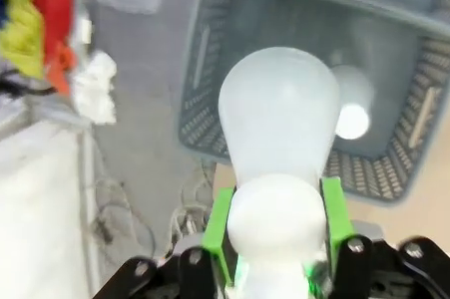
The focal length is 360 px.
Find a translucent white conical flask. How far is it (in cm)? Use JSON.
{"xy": [278, 102], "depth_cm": 18.4}
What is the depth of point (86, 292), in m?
1.855
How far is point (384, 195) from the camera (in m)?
0.430
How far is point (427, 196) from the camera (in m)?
0.538
